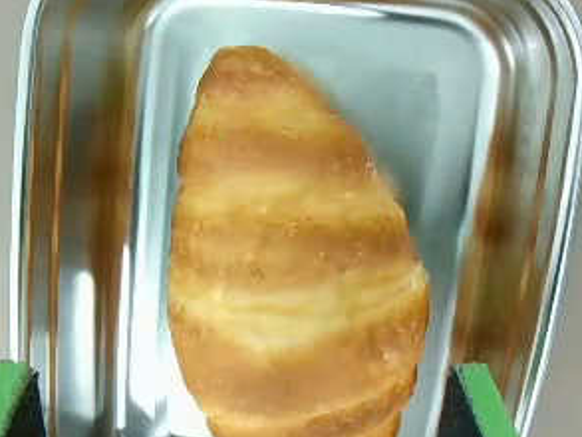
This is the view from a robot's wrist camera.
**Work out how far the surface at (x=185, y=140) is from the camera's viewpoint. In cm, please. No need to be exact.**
around 18 centimetres

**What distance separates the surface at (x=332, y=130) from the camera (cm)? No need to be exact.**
around 18 centimetres

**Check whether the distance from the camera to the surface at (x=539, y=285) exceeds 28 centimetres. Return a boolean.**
false

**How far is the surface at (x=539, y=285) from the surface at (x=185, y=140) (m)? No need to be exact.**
around 0.09 metres

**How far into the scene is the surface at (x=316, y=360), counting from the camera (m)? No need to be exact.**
around 0.17 metres

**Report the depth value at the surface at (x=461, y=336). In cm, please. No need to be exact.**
around 21 centimetres

